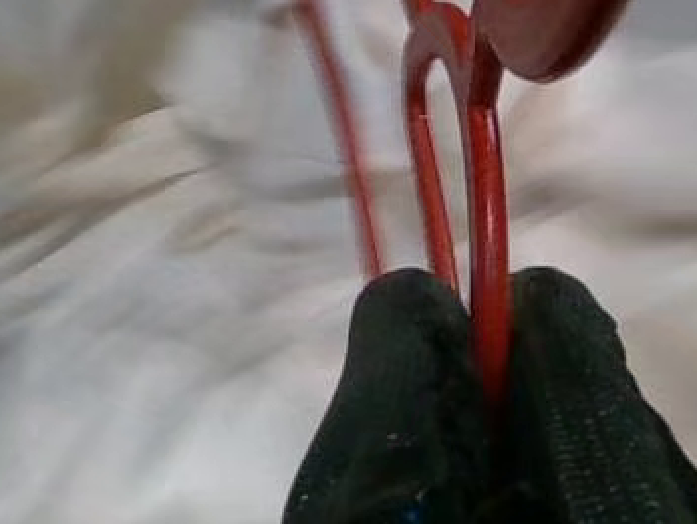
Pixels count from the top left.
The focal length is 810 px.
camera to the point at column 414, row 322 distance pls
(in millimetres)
77
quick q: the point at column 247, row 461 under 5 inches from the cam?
No
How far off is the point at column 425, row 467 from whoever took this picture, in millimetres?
61
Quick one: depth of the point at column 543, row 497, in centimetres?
6.2
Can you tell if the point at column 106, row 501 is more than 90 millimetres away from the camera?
Yes
